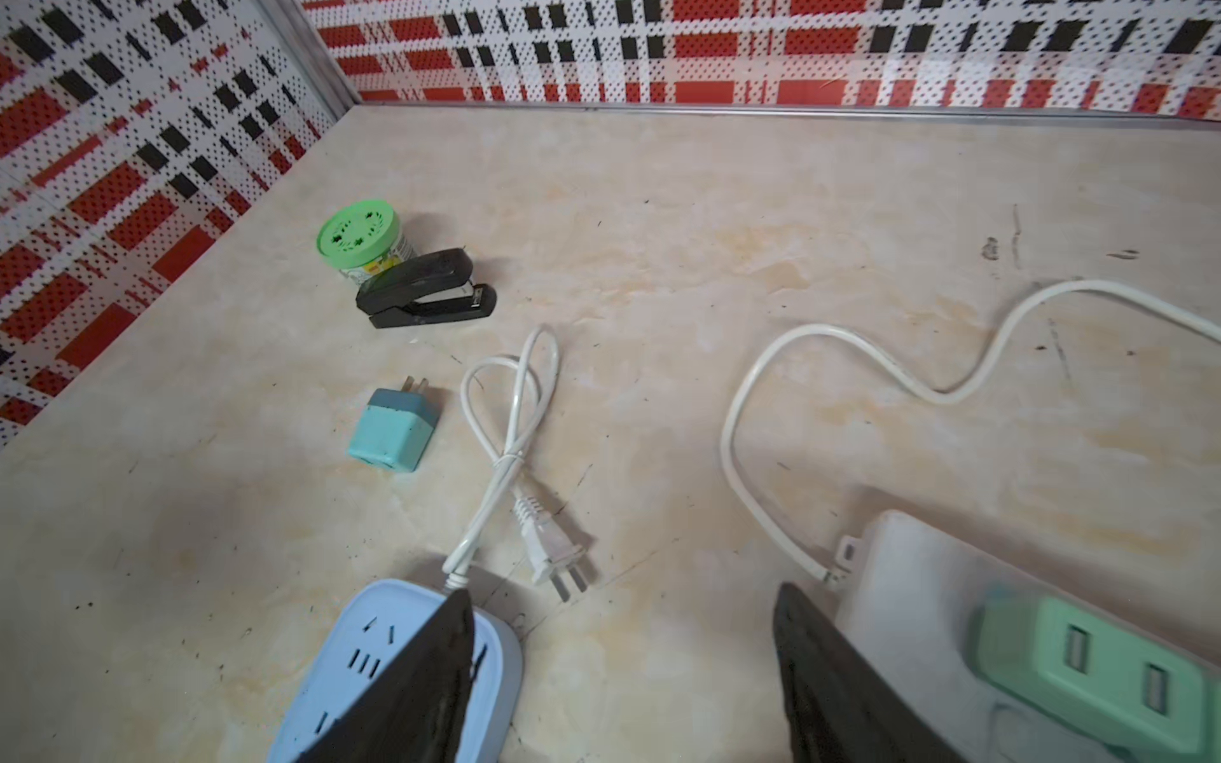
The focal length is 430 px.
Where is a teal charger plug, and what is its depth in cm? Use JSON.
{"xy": [392, 430], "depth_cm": 27.8}
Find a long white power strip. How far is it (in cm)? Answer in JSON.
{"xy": [904, 573], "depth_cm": 19.0}
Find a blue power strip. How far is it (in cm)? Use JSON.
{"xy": [344, 666], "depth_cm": 20.8}
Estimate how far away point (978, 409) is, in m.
0.250
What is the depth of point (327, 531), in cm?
27.8
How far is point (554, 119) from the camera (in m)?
0.491
